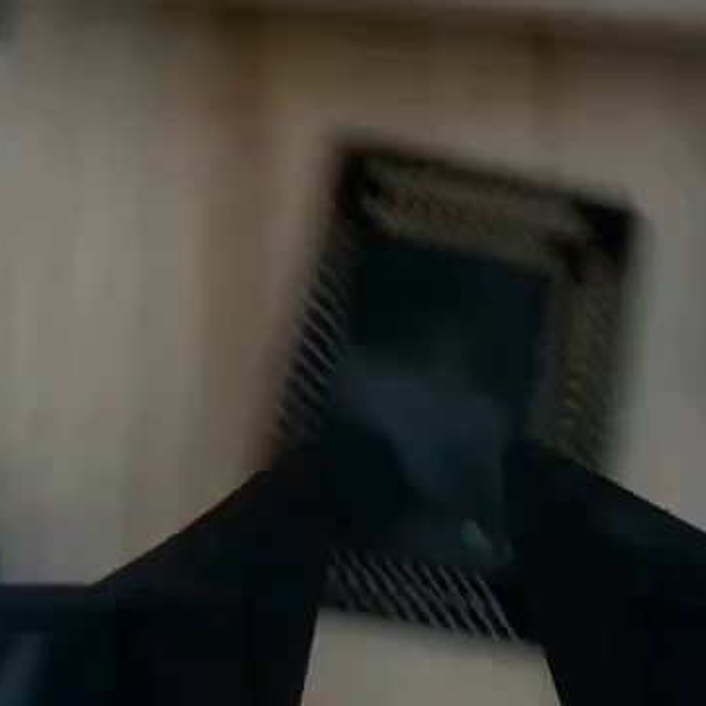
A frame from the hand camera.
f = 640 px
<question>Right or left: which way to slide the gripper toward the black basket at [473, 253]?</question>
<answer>Right</answer>
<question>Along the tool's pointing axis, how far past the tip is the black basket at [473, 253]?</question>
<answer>16.6 cm</answer>
